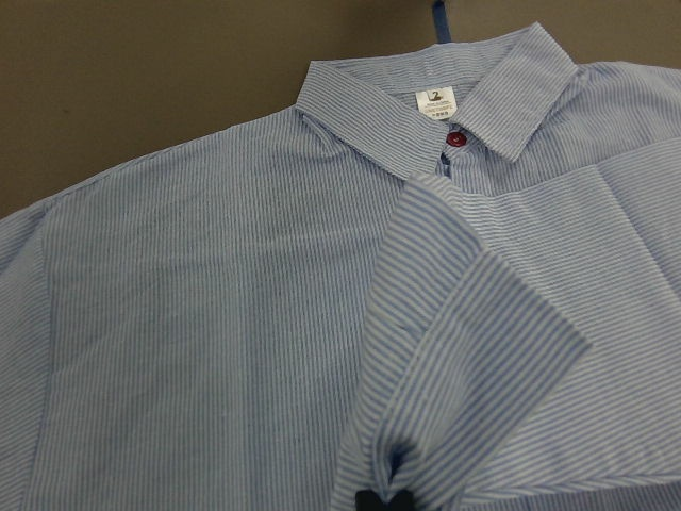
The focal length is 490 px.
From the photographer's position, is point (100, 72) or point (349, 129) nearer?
point (349, 129)

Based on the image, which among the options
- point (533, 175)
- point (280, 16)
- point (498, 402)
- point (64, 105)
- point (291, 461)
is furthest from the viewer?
point (280, 16)

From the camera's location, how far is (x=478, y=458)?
0.15 meters

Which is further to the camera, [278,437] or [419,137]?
[419,137]

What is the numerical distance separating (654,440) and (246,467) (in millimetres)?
205

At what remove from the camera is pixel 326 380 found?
0.27m

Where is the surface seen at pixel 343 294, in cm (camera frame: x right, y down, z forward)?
(0.1, 2.3, 28.6)

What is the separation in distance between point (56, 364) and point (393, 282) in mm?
214

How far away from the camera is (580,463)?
0.771 feet

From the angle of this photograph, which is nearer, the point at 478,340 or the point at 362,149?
the point at 478,340

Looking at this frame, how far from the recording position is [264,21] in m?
0.38

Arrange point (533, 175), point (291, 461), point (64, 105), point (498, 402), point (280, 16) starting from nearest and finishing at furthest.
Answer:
1. point (498, 402)
2. point (291, 461)
3. point (533, 175)
4. point (64, 105)
5. point (280, 16)

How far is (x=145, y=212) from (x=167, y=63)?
124mm

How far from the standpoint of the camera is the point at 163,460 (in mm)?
253

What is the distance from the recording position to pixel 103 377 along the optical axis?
27.1 centimetres

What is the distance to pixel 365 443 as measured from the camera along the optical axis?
0.15m

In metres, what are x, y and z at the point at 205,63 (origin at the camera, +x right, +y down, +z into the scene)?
(-0.099, -0.140, 0.360)

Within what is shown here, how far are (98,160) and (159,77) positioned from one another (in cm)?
7.7

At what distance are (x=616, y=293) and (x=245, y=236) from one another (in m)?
0.22

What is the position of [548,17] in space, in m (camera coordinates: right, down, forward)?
(0.155, -0.177, 0.368)

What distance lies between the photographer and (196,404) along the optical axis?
10.40 inches

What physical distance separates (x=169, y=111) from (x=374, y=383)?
0.875ft

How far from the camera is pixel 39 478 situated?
251mm
